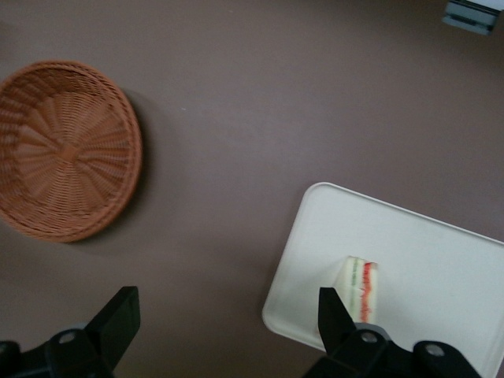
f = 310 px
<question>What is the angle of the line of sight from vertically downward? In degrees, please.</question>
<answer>approx. 6°</answer>
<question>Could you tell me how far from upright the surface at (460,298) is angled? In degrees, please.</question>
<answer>approx. 90°</answer>
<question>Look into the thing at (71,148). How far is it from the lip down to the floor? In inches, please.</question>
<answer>approx. 2 inches</answer>
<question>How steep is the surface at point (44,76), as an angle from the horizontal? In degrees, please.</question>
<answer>approx. 57°</answer>
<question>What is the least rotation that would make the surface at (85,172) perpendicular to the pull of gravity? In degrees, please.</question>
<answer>approx. 1°</answer>
